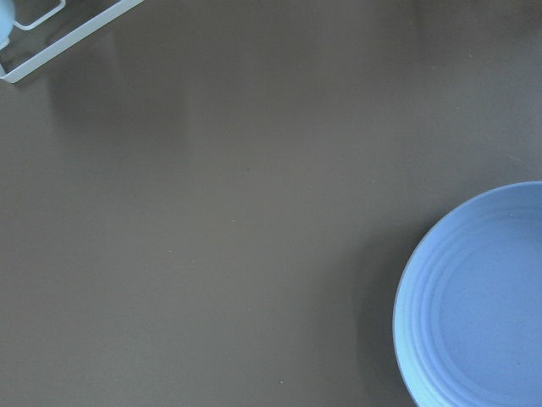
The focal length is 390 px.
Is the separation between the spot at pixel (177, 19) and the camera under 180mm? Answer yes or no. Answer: no
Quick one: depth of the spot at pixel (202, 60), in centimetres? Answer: ~34.1cm
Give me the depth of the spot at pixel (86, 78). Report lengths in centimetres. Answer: ~34.6cm
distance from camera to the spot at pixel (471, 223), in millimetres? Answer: ~320mm
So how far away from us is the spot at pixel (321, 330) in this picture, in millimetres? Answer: ~338mm
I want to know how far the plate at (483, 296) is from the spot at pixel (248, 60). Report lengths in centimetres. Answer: ~28.2cm
